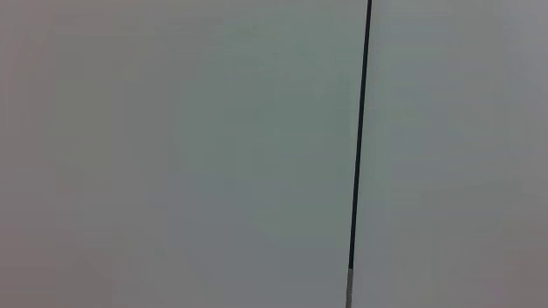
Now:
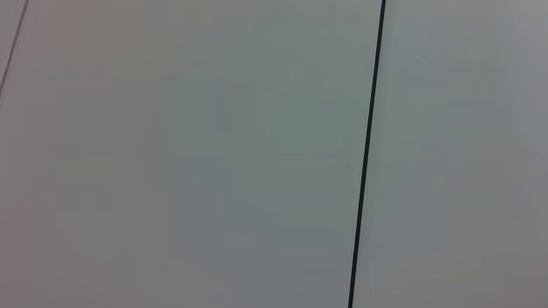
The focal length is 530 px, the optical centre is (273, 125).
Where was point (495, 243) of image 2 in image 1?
[496, 162]
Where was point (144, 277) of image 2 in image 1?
[145, 216]
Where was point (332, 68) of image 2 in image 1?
out of view
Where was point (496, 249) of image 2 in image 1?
[498, 167]
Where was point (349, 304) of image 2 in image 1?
[351, 231]
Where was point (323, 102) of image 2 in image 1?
[315, 29]
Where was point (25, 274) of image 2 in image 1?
[26, 220]
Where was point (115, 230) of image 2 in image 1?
[112, 172]
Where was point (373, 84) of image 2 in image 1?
[367, 6]
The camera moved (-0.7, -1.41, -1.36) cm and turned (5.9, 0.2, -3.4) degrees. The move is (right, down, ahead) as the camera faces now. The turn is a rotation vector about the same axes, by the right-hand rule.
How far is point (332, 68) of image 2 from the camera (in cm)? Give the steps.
In image 1: out of view, so can't triangulate
Depth ≈ 53.6 cm
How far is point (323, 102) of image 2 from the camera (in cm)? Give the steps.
In image 1: (315, 29)
Lens distortion: small
Without the rotation = (315, 29) rotated by (-5.9, -0.2, 3.4) degrees = (317, 87)
Disparity in y = 87 - 102 = -15 px
Pixels from centre = 87 - 125 = -38 px
Depth = (focal length · move down - pixels from centre · move ahead) / disparity = (530 · (-1.41) - (-38) · (-1.36)) / (-15) = (-747.3 - 51.68) / (-15) = -798.98 / (-15) = 53.3 cm
